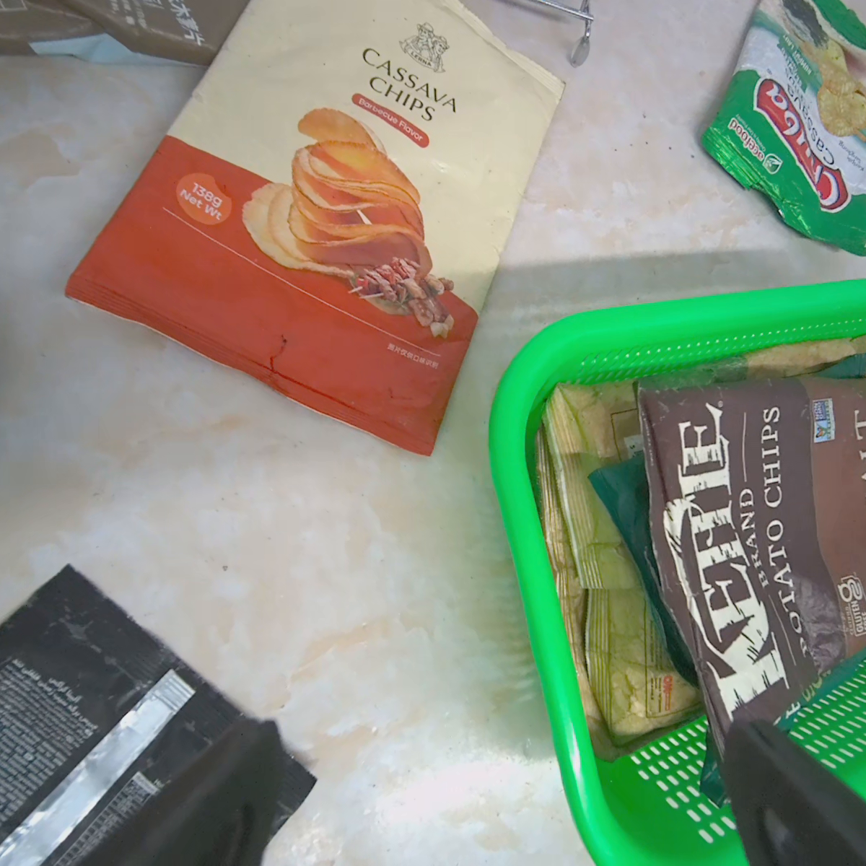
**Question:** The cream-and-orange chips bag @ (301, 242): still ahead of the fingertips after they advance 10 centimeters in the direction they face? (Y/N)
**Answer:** Y

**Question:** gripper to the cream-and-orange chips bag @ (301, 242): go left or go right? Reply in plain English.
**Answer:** In the photo, the cream-and-orange chips bag @ (301, 242) is found to the left of the gripper.

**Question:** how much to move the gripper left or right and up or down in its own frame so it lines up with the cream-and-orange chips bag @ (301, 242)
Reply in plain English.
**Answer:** The alignment correction needed for the cream-and-orange chips bag @ (301, 242) in the gripper's frame is 10.5 centimeters left and 6.6 centimeters up.

